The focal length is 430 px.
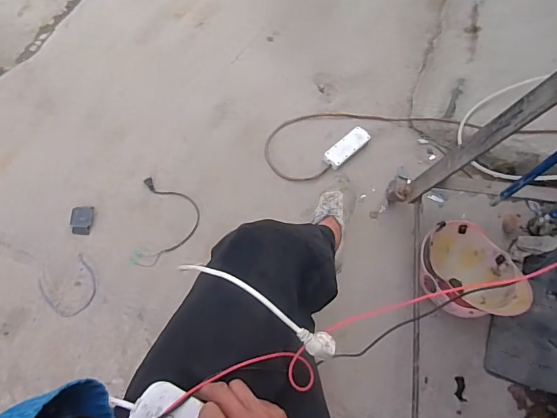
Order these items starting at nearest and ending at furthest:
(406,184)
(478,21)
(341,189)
1. (341,189)
2. (406,184)
3. (478,21)

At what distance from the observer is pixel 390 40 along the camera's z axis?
65.47 inches

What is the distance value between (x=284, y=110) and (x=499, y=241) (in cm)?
78.1

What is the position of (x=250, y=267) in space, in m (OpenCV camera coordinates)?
(-0.038, 0.078, 0.575)

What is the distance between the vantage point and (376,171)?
140.6 centimetres

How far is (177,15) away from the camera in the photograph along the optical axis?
1623 mm

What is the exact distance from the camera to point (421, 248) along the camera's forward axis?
1163mm

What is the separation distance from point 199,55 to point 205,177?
50.8 cm

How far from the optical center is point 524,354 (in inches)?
47.77

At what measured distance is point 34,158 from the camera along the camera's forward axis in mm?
1309

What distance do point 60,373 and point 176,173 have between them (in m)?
0.642

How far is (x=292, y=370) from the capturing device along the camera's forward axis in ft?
1.856

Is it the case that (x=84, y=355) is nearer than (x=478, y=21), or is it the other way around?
(x=84, y=355)

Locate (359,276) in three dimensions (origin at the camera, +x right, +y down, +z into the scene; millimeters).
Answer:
(241, 203, 1310)

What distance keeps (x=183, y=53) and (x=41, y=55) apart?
524 millimetres

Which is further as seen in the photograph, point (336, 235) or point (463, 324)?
point (463, 324)

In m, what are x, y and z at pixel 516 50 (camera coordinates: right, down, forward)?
(0.803, -0.536, 1.510)

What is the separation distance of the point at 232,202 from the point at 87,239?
0.435 meters

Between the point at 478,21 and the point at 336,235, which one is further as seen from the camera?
the point at 478,21

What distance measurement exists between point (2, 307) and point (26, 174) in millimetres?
405

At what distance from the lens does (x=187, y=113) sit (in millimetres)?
1449

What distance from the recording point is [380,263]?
129.7 centimetres

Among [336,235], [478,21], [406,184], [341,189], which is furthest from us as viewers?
[478,21]
